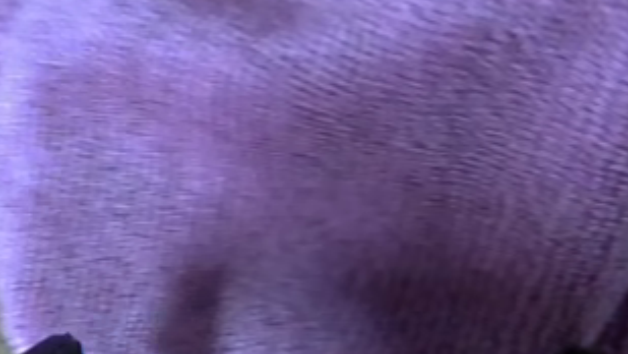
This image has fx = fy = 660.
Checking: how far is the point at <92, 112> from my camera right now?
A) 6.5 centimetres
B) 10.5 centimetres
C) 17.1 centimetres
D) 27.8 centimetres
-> B
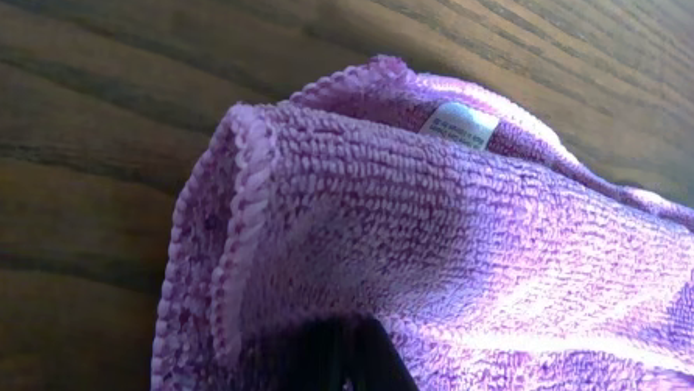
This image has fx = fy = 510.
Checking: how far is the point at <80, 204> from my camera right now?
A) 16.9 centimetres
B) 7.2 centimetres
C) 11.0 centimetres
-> B
